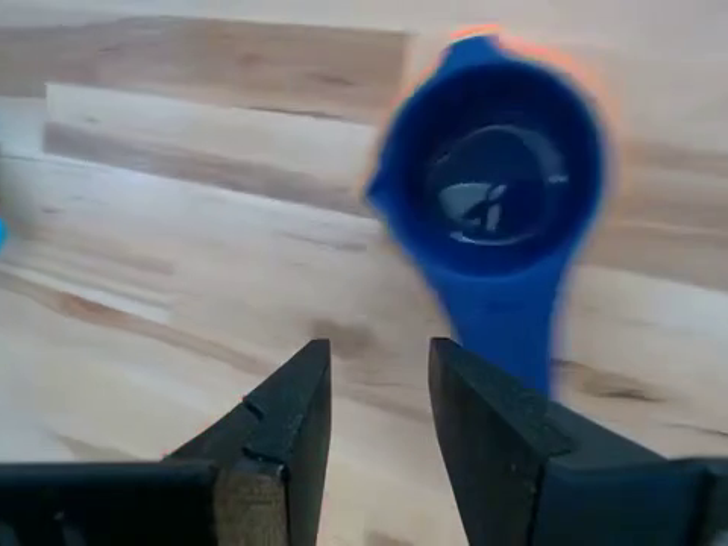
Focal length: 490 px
At which pixel can you see a dark blue measuring cup, and how far away, in millimetres? If it isn't there, say NOT_FOUND.
Answer:
(x=496, y=167), 210 mm
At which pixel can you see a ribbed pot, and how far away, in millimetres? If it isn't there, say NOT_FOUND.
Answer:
NOT_FOUND
I want to know how far the surface at (x=407, y=225) is from the surface at (x=40, y=43). Reply in plain English.
Answer:
The real-world distance between the surface at (x=407, y=225) and the surface at (x=40, y=43) is approximately 278 mm.
